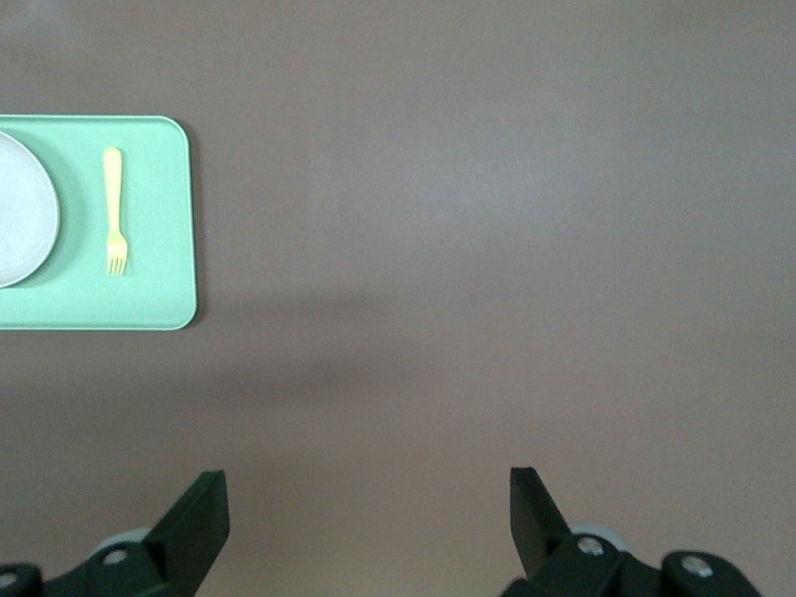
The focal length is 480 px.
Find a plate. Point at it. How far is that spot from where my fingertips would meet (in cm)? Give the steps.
Where the fingertips would meet: at (369, 475), depth ≈ 16.4 cm
Plate: at (19, 212), depth ≈ 60.0 cm
Forward = object depth - fingertip depth = 60.0 - 16.4 = 43.6 cm
Right of the fingertips ≈ -47.0 cm
Down from the fingertips ≈ -17.1 cm
Distance = √(forward² + right² + down²) = √(43.6² + (-47.0)² + (-17.1)²) = 66.4 cm
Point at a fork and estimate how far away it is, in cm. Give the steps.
Position in the image: (115, 210)
Edge pixels: (113, 147), (118, 275)
Size in the image = √((118 - 113)² + (275 - 147)²) = 128 px
Actual size ≈ 15.9 cm
Distance = focal length · actual size / size in the image = 480 · 15.9 / 128 = 59.6 cm
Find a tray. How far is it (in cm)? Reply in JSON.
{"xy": [156, 261], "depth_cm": 61.3}
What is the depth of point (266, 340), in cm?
63.0
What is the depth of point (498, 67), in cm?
58.5
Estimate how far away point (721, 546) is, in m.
0.674
